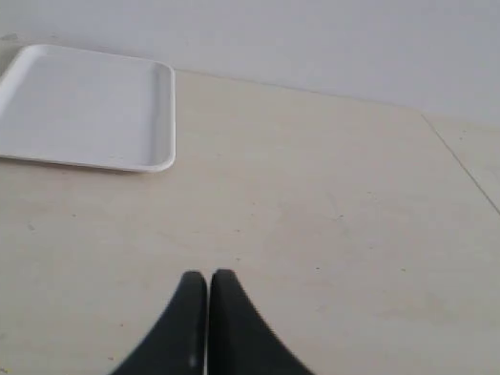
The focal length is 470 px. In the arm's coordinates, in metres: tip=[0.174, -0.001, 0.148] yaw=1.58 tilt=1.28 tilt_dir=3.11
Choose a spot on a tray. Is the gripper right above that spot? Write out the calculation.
Tray: pixel (77, 108)
Going straight down, the gripper lands: below the picture
Error right in the picture ~ -0.122 m
Error up in the picture ~ 0.393 m
Picture right, in the arm's axes = (cos(yaw), sin(yaw)) = (cos(1.58), sin(1.58)) = (-0.009, 1.000)
Picture up, in the arm's axes = (-sin(yaw), cos(yaw)) = (-1.000, -0.009)
Move = error right * picture right + error up * picture up = -0.122 * (-0.009, 1.000) + 0.393 * (-1.000, -0.009) = (-0.392, -0.126) m
New position = tip + move = (0.174, -0.001) + (-0.392, -0.126) = (-0.218, -0.127) m
Length of the move = sqrt((-0.392)**2 + (-0.126)**2) = 0.412 m
Lined up (within 0.02 m)? 0.412 >= 0.02, so no
